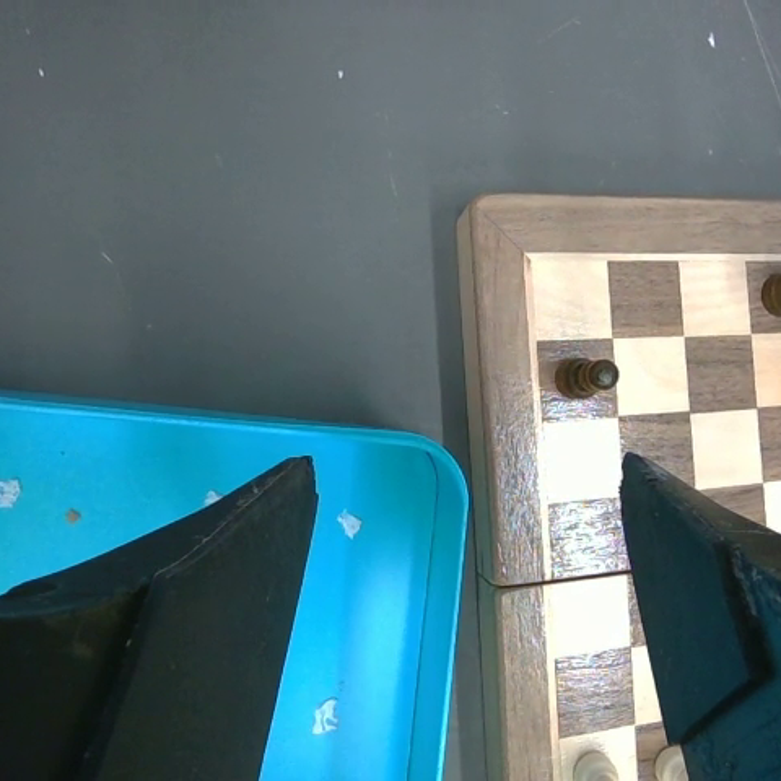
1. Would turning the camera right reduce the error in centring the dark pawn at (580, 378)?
Yes
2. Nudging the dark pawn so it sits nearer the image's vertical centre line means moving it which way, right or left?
Left
